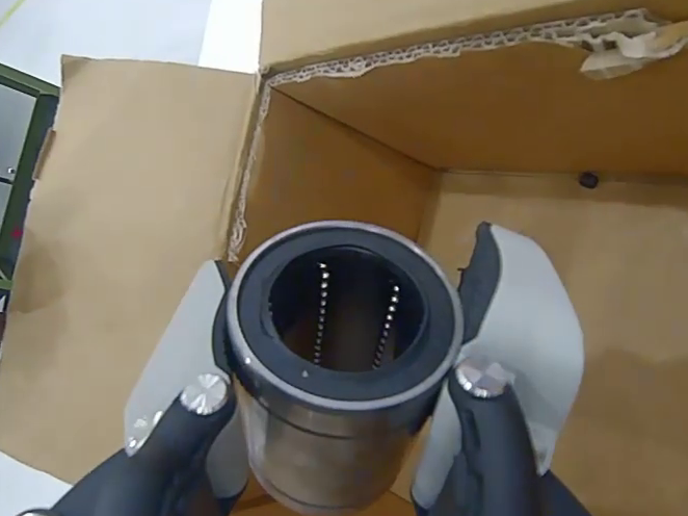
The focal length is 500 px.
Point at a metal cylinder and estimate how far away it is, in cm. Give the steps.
Pixel: (345, 326)
Opposite edges: (266, 490), (385, 230)
Apparent span = sqrt((385 - 266)^2 + (490 - 230)^2) = 286 px
Real span ≈ 7.1 cm
Distance from the camera = focal length * real span / apparent span = 500 * 7.1 / 286 = 12.4 cm
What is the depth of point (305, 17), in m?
0.208
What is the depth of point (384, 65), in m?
0.186
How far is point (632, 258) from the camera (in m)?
0.252
